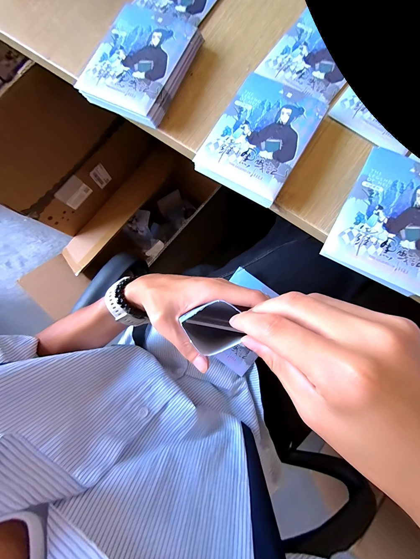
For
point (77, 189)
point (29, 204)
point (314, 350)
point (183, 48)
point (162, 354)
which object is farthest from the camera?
point (77, 189)

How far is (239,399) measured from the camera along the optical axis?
37.0 centimetres

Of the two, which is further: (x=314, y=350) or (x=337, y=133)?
(x=337, y=133)

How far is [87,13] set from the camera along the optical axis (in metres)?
0.34

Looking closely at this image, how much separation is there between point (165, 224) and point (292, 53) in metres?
0.78

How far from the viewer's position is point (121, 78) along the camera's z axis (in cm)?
29.6

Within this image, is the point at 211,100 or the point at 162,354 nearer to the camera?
the point at 211,100

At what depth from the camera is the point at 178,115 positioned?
32.1cm

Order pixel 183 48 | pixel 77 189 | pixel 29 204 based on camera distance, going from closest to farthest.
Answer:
1. pixel 183 48
2. pixel 29 204
3. pixel 77 189

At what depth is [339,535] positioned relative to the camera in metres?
0.35

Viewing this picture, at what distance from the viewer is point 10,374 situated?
0.23 m

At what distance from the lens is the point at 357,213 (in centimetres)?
26.0

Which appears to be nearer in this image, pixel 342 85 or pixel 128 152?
pixel 342 85

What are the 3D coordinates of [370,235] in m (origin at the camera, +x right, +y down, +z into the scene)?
(0.175, -0.049, 0.256)

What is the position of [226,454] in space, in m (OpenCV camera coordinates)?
(0.018, 0.201, 0.269)

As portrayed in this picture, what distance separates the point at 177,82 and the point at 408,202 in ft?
1.04

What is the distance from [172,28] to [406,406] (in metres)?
0.45

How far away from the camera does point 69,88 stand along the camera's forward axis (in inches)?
18.11

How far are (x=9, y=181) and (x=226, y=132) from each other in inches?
19.72

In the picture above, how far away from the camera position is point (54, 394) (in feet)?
0.82

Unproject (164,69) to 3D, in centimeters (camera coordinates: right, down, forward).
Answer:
(-5.7, -26.5, 29.4)

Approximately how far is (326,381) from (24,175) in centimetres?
67.3

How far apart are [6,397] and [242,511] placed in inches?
9.65
